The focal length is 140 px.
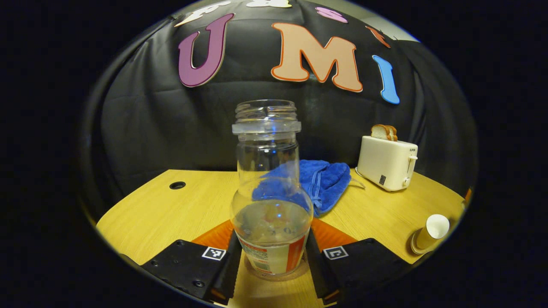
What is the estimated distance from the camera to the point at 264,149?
0.253 feet

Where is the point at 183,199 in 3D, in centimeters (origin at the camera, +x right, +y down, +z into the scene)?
(-22.2, 11.9, 27.0)

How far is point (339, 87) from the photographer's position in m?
0.349

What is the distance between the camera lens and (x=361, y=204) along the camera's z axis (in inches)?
9.78

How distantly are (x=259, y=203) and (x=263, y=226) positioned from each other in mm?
18

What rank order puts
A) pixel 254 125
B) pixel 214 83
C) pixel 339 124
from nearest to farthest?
pixel 254 125, pixel 214 83, pixel 339 124

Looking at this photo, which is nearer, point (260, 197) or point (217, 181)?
point (260, 197)

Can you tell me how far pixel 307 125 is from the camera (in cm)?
39.5

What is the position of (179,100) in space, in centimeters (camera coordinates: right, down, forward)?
(-30.2, -20.7, 32.8)

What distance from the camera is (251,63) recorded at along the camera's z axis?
305 mm

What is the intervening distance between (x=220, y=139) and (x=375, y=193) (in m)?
0.486

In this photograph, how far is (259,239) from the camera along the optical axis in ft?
0.255

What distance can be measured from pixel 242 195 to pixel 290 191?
1.33 inches

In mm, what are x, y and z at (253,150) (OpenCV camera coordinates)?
(-12, -4, 78)

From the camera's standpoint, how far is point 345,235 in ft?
0.278

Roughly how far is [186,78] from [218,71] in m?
0.111

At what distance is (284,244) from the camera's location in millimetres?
78

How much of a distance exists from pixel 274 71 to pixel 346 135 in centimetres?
32.7

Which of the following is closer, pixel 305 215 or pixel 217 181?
pixel 305 215

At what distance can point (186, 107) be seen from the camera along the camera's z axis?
0.341 m

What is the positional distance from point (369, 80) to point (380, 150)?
1.040ft

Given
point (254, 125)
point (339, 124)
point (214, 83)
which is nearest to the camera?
point (254, 125)

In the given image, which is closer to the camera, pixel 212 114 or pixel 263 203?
pixel 263 203
